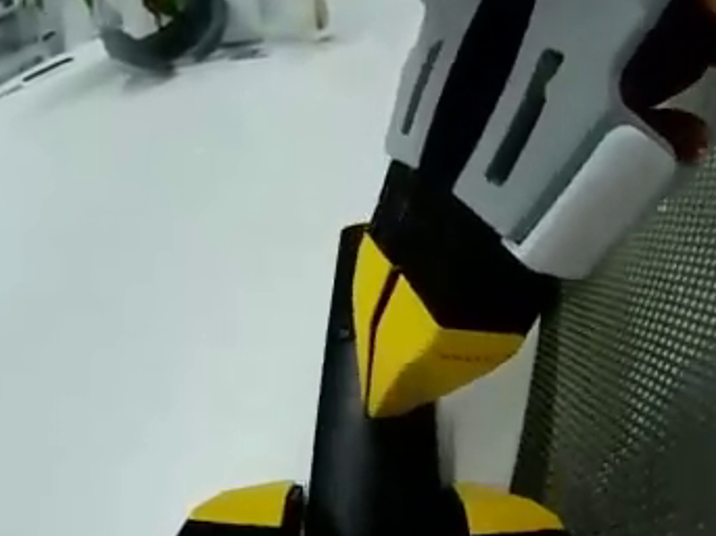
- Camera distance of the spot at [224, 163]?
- 29.2 cm.
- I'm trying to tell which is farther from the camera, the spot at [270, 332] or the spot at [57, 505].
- The spot at [270, 332].
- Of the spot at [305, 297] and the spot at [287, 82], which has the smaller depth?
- The spot at [305, 297].
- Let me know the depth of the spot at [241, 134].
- 32.8 cm.
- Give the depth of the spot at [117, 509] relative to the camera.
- 12.1 cm.
